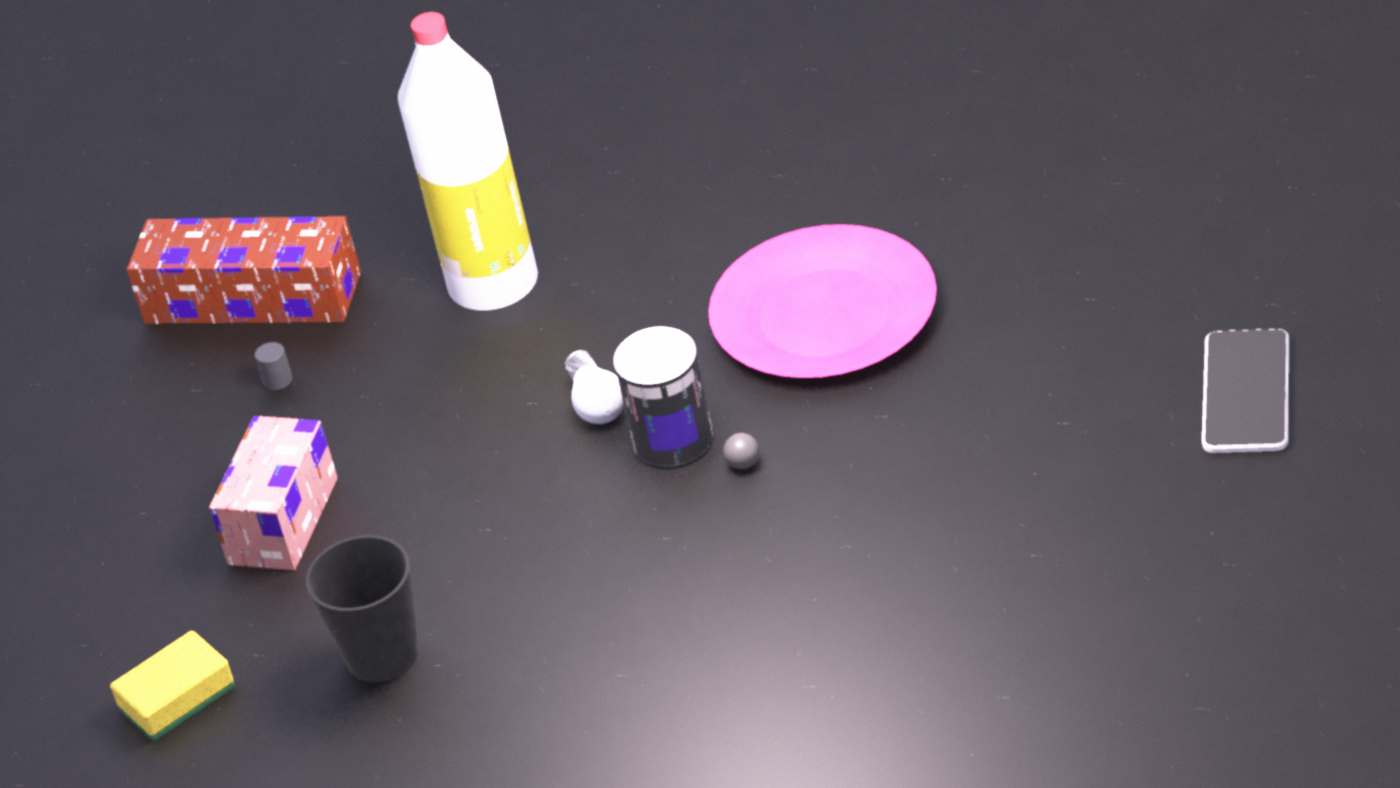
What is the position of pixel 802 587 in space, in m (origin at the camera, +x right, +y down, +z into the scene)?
(0.089, 0.168, 3.421)

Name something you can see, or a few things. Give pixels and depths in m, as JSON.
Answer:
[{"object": "cylinder", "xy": [273, 366], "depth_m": 3.703}, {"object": "bottle", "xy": [465, 172], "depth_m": 3.649}]

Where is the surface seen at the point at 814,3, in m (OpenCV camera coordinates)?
(0.117, -0.400, 4.038)

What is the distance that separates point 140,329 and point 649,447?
0.578 m

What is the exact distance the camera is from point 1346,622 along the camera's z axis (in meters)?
3.292

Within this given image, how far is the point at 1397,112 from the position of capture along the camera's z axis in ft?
12.360

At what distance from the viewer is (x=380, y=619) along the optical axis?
11.007ft

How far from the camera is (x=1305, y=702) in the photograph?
3233 mm

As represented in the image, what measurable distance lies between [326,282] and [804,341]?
1.526 feet

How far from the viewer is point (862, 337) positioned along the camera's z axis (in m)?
3.643

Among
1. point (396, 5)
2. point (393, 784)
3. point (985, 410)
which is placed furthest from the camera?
point (396, 5)

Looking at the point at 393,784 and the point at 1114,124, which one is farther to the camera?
the point at 1114,124

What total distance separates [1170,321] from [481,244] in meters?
0.648

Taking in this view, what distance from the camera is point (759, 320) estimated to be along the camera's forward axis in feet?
12.081

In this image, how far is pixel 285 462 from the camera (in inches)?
139.14

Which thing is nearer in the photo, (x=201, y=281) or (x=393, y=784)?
(x=393, y=784)

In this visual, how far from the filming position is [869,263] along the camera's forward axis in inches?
146.12

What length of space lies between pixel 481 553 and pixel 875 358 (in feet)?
1.323
